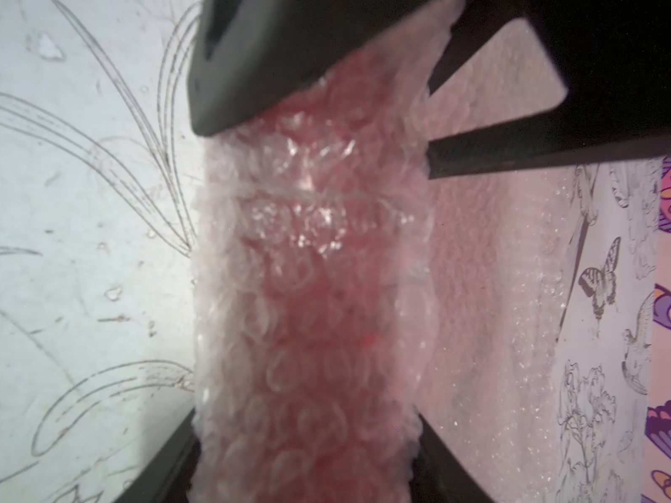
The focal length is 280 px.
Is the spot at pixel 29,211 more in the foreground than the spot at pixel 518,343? Yes
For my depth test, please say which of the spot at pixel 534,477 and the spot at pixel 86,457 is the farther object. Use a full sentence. Of the spot at pixel 534,477 and the spot at pixel 86,457, the one with the larger depth is the spot at pixel 534,477.
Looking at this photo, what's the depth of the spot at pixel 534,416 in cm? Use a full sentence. The z-distance from the camera to the spot at pixel 534,416 is 22.5 cm.
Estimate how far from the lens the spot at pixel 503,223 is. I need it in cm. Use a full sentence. From where the picture was taken, the spot at pixel 503,223 is about 19.4 cm away.
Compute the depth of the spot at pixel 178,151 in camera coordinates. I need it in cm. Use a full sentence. Looking through the camera, the spot at pixel 178,151 is about 8.6 cm away.
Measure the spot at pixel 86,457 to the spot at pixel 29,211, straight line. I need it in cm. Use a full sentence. The spot at pixel 86,457 and the spot at pixel 29,211 sit about 6.7 cm from each other.
